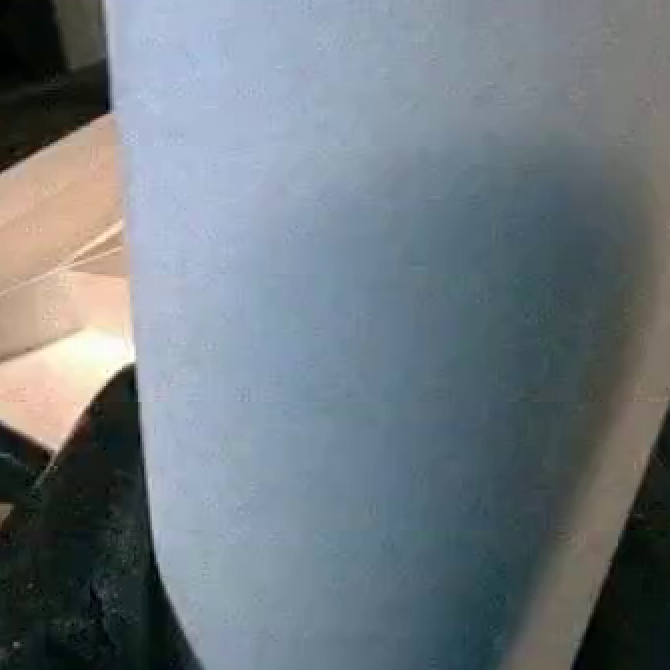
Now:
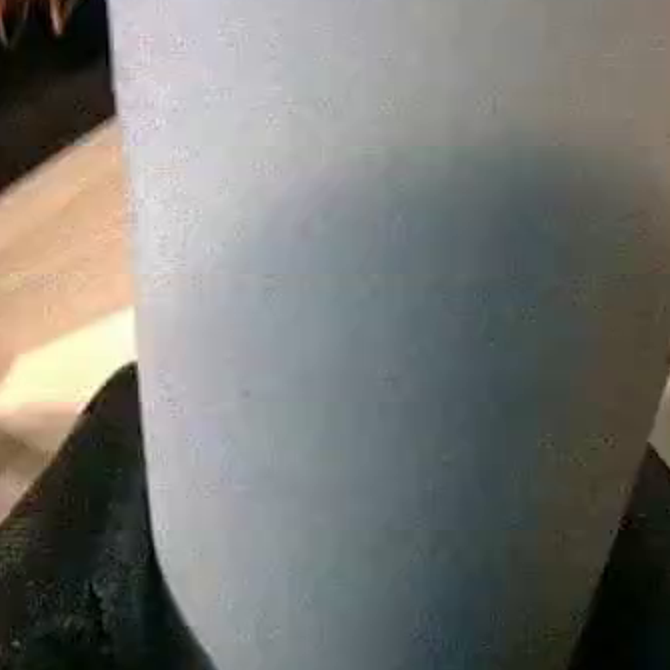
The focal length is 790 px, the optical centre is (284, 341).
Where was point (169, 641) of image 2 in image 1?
on the gripper
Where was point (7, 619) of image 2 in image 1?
on the gripper
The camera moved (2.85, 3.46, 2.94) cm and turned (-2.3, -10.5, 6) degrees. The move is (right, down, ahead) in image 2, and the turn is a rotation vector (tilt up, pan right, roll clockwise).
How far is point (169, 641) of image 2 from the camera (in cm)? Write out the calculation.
In image 1: it moves with the camera, so can't triangulate
Estimated depth ≈ 7.3 cm
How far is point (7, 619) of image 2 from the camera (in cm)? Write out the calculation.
In image 1: it moves with the camera, so can't triangulate
Estimated depth ≈ 6.1 cm
